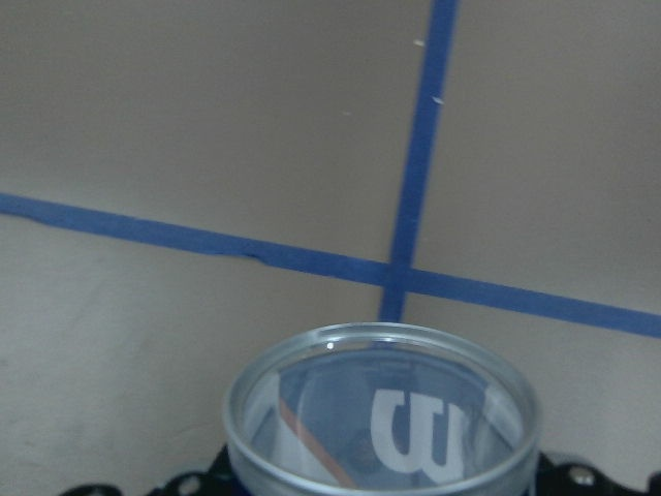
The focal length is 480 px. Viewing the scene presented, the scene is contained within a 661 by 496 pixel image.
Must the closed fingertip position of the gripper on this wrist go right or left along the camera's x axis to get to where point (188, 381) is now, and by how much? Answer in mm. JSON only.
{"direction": "left", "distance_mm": 75}

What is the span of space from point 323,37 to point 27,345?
18.0 centimetres

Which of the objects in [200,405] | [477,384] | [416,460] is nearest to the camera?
[416,460]

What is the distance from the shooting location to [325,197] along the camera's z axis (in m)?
0.199

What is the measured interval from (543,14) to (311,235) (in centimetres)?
12.8

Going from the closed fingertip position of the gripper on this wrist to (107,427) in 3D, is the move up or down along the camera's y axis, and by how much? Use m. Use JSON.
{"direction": "down", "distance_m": 0.021}

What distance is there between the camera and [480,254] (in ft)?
0.665

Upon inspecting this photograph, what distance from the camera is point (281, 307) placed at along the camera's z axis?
205 mm

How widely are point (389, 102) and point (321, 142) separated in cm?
3.2

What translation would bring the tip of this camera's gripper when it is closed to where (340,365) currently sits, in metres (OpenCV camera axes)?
(-0.009, -0.016, 0.014)

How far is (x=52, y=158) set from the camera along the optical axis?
0.642 ft

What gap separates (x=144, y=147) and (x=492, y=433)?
165 mm

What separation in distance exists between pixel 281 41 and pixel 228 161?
0.052 metres

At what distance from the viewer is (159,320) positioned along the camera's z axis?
0.674ft

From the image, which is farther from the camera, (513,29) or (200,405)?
(200,405)

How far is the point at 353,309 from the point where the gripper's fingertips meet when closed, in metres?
0.055

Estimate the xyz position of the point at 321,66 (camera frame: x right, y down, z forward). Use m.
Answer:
(-0.004, -0.073, 0.192)

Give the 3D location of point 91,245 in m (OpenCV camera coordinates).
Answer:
(-0.101, -0.002, 0.201)

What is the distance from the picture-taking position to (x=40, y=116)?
7.61 inches

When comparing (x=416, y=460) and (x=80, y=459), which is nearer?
(x=416, y=460)

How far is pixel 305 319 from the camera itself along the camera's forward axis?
20.6 centimetres

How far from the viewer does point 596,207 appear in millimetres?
200

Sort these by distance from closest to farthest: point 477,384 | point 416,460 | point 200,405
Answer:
point 416,460 → point 477,384 → point 200,405

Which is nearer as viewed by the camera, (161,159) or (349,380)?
(349,380)

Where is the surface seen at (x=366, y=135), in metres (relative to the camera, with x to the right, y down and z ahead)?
(0.014, -0.046, 0.196)

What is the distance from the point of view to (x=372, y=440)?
155 millimetres

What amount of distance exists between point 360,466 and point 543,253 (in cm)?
11.7
